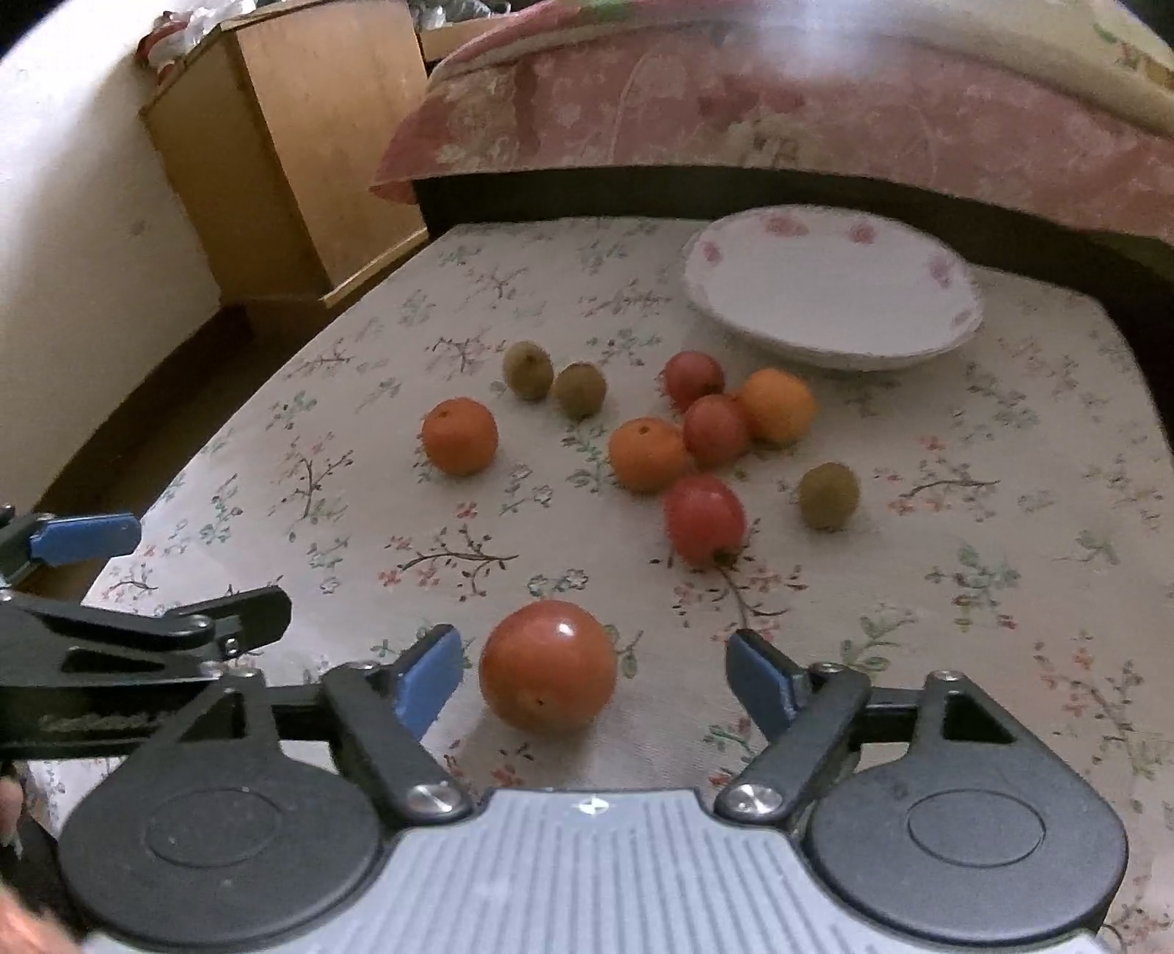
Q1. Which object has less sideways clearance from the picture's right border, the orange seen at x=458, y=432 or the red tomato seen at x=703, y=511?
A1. The red tomato.

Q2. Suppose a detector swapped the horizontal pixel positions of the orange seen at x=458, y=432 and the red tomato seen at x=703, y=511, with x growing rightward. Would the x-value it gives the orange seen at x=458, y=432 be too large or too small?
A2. Too large.

